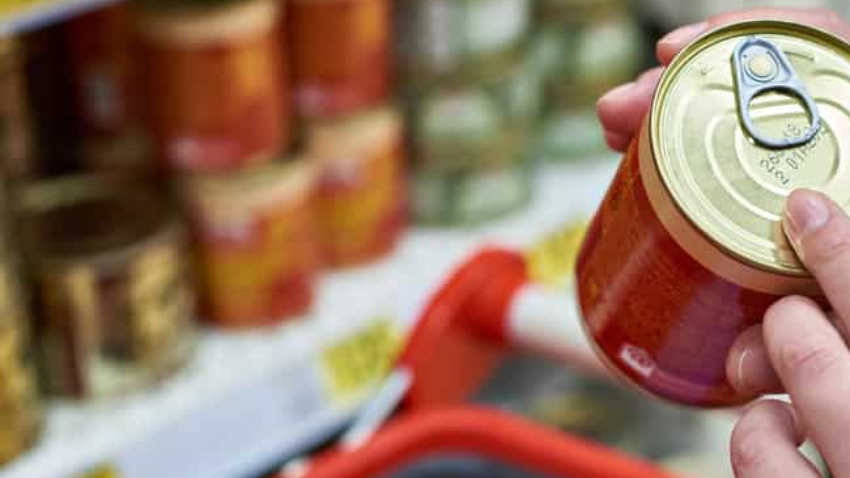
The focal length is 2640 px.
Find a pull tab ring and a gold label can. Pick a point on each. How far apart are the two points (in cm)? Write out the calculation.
Pull tab ring: at (769, 79), depth ≈ 76.3 cm
Gold label can: at (734, 197), depth ≈ 73.8 cm
Gap in the image plane ≈ 3.6 cm
Depth gap = 76.3 - 73.8 = 2.5 cm
Straight-line distance = sqrt(gap in the image plane^2 + depth gap^2) = sqrt(3.6^2 + 2.5^2) = 4.4 cm
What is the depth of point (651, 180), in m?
0.74
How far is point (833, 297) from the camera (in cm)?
71.3
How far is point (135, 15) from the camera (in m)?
1.12
